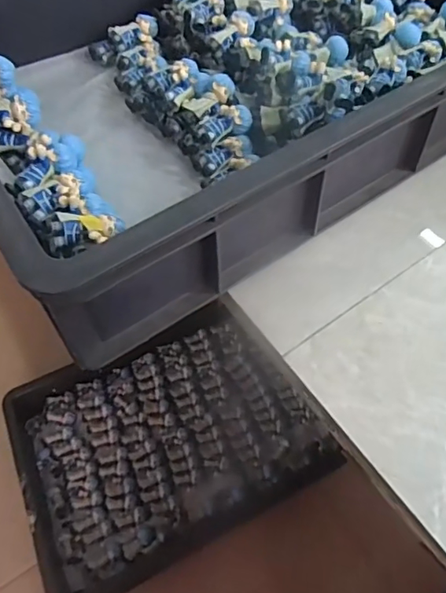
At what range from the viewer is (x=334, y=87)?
17.06 inches

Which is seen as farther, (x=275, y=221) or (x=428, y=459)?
(x=275, y=221)

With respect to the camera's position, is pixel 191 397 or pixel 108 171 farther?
pixel 191 397

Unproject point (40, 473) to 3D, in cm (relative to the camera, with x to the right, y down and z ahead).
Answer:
(-35.1, 33.6, 106.7)

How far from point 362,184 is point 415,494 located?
265mm

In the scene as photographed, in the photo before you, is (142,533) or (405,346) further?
(142,533)

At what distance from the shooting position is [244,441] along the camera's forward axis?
42.65 inches

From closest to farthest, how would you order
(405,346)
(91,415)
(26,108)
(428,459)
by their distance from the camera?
(428,459), (405,346), (26,108), (91,415)

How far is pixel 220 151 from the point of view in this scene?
0.486 metres

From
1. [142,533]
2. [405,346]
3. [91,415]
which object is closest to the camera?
[405,346]

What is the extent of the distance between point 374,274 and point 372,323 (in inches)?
1.90

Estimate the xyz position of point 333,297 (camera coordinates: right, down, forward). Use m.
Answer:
(0.094, -0.001, 0.435)

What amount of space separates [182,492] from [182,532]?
0.067 metres

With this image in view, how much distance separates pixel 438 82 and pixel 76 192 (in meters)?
0.311

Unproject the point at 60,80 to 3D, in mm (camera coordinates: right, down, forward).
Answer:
(-190, -256, 591)

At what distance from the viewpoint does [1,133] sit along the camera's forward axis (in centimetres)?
47.7

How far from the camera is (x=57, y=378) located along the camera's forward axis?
115.6 cm

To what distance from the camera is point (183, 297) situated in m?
0.421

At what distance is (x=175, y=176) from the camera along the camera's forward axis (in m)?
0.508

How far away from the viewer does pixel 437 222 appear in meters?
0.478

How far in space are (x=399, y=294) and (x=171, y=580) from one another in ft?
2.529

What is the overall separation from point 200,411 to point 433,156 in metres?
0.763

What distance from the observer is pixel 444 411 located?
382 millimetres
